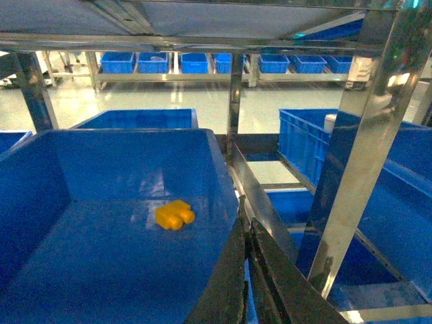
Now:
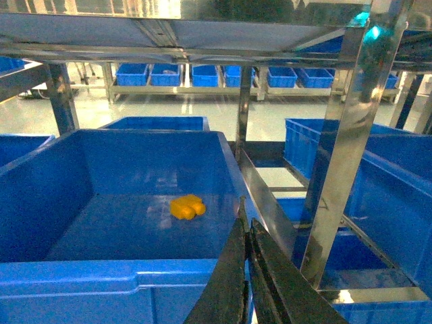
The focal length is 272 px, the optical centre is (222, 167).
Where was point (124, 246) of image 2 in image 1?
[103, 264]
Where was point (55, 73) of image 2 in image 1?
[25, 64]
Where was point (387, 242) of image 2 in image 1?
[394, 251]
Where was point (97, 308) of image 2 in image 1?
out of view
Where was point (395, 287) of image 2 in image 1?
[406, 305]
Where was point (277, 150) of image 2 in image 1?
[270, 143]
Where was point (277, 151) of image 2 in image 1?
[271, 144]
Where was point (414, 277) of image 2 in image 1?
[425, 293]
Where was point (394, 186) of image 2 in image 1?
[404, 192]
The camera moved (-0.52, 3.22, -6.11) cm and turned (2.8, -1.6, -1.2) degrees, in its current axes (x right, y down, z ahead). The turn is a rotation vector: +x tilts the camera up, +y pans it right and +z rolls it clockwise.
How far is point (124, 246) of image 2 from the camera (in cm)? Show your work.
Same point in image 1: (103, 264)
Lens distortion: small
Without the rotation = (103, 264) rotated by (-2.8, 1.6, 1.2) degrees = (108, 276)
Parallax in y = 276 - 246 = 30 px
Pixels from centre = 276 - 167 = 109 px
Depth = (focal length × move down - pixels from centre × move ahead) / parallax = (272 × 3.22 - 109 × (-6.11)) / 30 = (875.84 - (-665.99)) / 30 = 1541.83 / 30 = 51.4 cm
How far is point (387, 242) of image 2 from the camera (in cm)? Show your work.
Same point in image 1: (394, 251)
Lens distortion: small
Without the rotation = (394, 251) rotated by (-2.8, 1.6, 1.2) degrees = (406, 271)
Parallax in y = 271 - 242 = 29 px
Pixels from centre = 271 - 167 = 104 px
Depth = (focal length × move down - pixels from centre × move ahead) / parallax = (272 × 3.22 - 104 × (-6.11)) / 29 = (875.84 - (-635.44)) / 29 = 1511.28 / 29 = 52.1 cm
